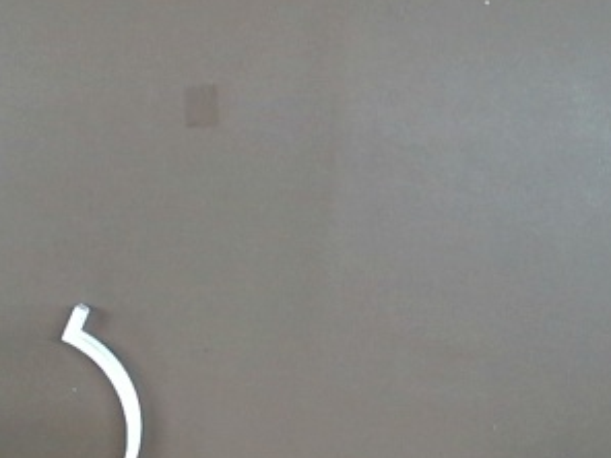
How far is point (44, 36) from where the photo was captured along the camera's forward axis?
559 millimetres

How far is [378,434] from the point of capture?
0.59 metres

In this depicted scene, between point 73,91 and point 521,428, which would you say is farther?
point 521,428

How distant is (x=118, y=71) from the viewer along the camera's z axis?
56.5 cm

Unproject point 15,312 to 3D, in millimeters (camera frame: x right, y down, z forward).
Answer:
(-210, 61, 560)

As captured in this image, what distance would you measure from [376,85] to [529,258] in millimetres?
167

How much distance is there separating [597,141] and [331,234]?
202mm

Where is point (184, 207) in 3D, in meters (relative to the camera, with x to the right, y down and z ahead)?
(-0.087, -0.015, 0.571)

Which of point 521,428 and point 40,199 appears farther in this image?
point 521,428

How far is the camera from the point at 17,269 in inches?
22.04

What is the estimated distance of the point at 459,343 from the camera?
0.59 metres

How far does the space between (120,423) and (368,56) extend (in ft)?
1.05

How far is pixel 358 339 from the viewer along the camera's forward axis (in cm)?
58.5

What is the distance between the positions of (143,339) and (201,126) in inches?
6.25

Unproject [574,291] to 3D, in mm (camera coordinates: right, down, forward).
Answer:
(193, 46, 600)

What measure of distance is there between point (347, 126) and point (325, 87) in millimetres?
32

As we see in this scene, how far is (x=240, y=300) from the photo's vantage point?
1.890 feet

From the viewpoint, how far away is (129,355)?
1.866 feet

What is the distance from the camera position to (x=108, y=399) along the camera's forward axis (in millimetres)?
568

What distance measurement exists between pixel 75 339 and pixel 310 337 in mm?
169
